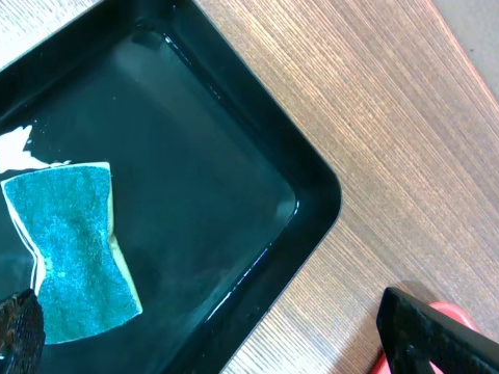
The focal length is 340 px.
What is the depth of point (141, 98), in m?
0.22
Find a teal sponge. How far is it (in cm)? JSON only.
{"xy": [75, 249], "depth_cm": 17.0}
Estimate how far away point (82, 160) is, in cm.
20.4
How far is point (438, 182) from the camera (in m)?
0.32
